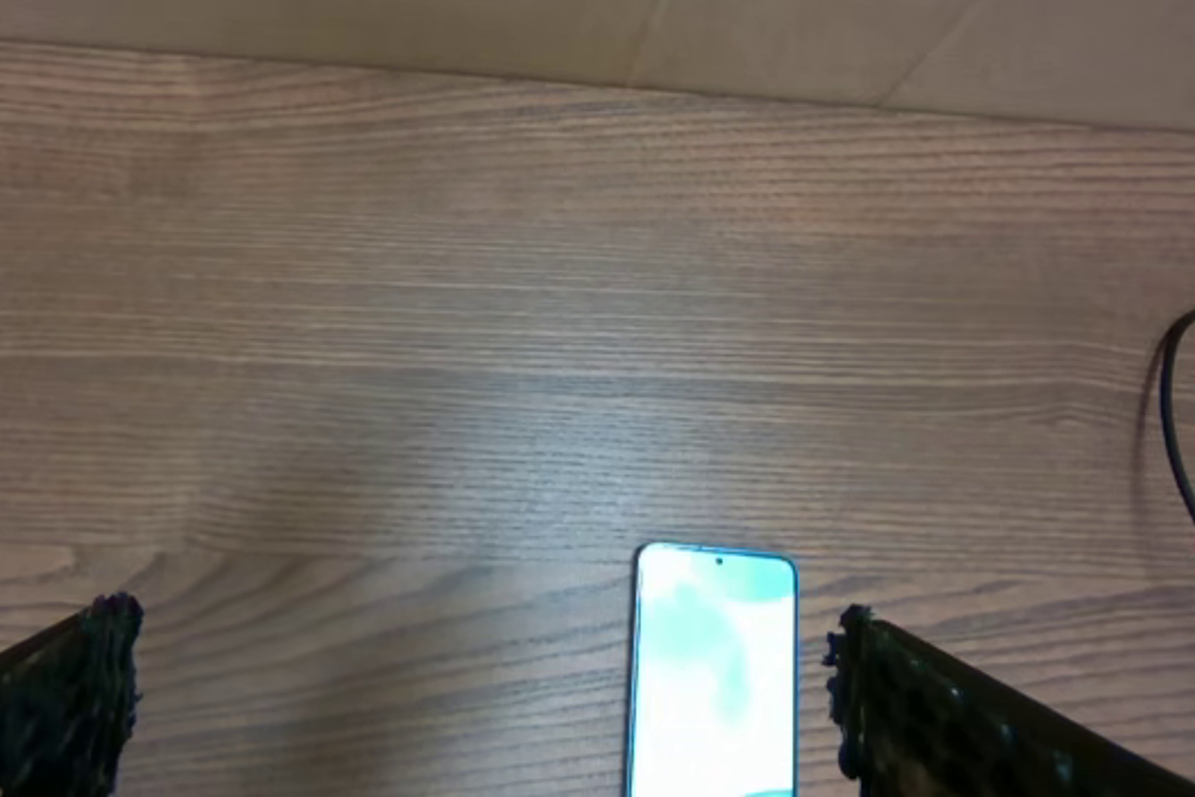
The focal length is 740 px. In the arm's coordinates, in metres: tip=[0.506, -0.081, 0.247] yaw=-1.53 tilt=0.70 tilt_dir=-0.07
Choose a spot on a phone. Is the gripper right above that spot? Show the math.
Phone: pixel (716, 670)
Spot straight below the gripper: (437, 593)
Gap right in the picture ≈ 0.127 m
Gap up in the picture ≈ -0.032 m
Picture right, in the arm's axes = (cos(yaw), sin(yaw)) = (cos(-1.53), sin(-1.53)) = (0.041, -0.999)
Picture up, in the arm's axes = (-sin(yaw), cos(yaw)) = (0.999, 0.041)
Move = gap right * picture right + gap up * picture up = 0.127 * (0.041, -0.999) + (-0.032) * (0.999, 0.041) = (-0.027, -0.128) m
Goal = tip + move = (0.506, -0.081) + (-0.027, -0.128) = (0.479, -0.209) m
Distance to move = sqrt((-0.027)^2 + (-0.128)^2) = 0.131 m
Lined up (within 0.02 m)? 0.131 >= 0.02, so no
